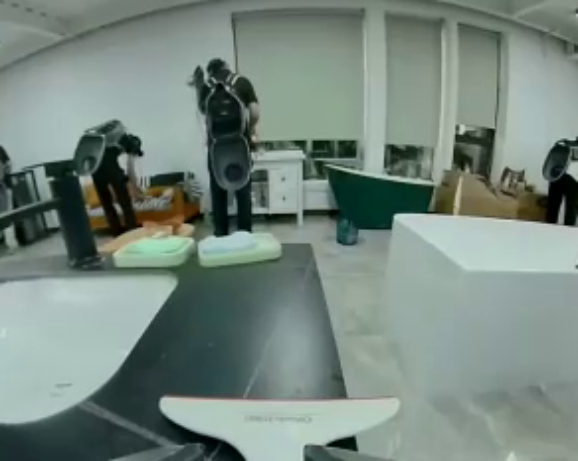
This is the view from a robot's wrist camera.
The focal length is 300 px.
the spot at x=410, y=256 range from camera: 1.32 meters
the spot at x=111, y=440 range from camera: 0.13 meters
the spot at x=163, y=143 range from camera: 3.67 meters
the spot at x=333, y=70 range from camera: 3.67 meters
the spot at x=280, y=159 range from camera: 3.32 meters
the spot at x=32, y=173 range from camera: 3.41 meters
camera-to-spot at x=299, y=125 distance: 3.85 meters
